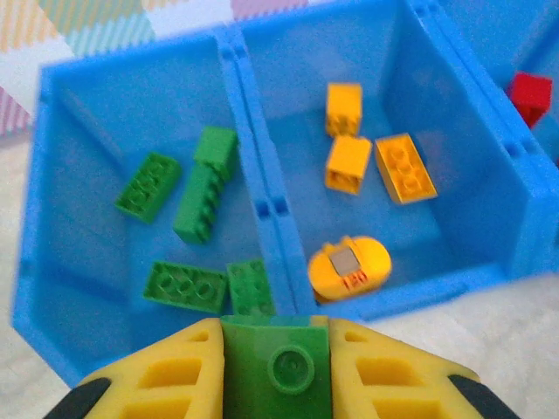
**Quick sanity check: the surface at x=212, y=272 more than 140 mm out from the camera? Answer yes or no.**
Yes.

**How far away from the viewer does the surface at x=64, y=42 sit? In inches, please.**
About 13.7 in.

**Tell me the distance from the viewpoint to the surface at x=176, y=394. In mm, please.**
Maybe 57 mm.

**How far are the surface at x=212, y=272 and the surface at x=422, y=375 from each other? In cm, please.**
Approximately 23.0 cm.

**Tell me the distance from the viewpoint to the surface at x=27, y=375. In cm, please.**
It's roughly 27.8 cm from the lens.

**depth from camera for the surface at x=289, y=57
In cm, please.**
30.1 cm, roughly.

